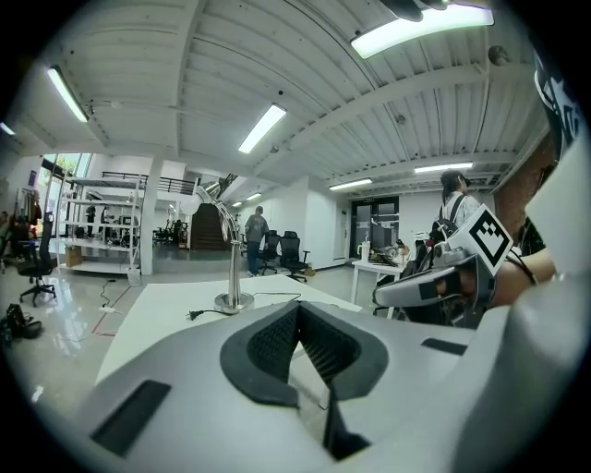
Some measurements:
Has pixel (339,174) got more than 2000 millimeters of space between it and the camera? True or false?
True.

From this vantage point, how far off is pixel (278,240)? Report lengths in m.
3.753 meters.

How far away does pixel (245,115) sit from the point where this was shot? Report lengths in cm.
171.7 centimeters.

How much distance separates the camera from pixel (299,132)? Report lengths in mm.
2132 millimeters.

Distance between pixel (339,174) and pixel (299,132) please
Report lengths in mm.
1894 millimeters.

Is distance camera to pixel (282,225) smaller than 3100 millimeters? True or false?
False.

